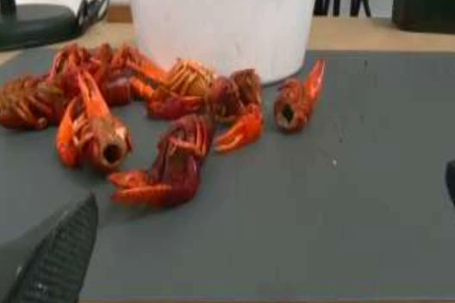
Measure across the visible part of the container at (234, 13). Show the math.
Real span: about 17.9 cm
Edge pixels: (131, 7), (310, 19)
Apparent span = sqrt((310 - 131)^2 + (19 - 7)^2) = 179 px
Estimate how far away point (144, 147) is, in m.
0.306
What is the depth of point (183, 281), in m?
0.198
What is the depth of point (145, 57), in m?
0.429
